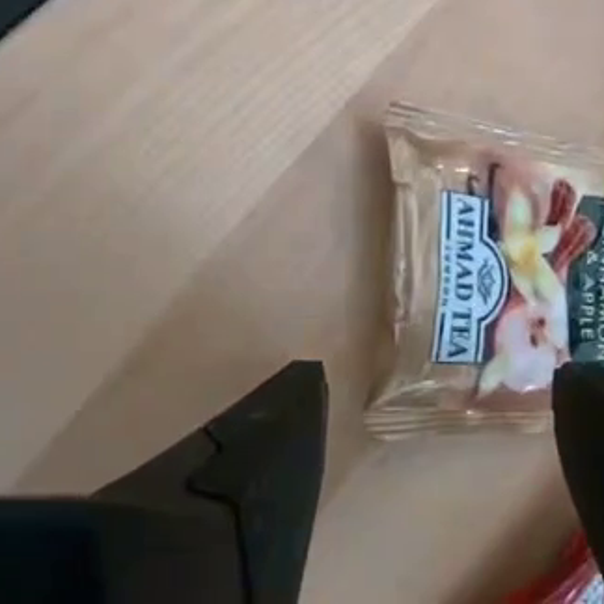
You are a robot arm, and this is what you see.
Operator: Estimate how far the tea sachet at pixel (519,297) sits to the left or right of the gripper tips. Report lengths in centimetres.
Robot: right: 2.0 centimetres
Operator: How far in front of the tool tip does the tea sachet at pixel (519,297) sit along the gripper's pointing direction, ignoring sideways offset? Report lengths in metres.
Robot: 0.027 metres
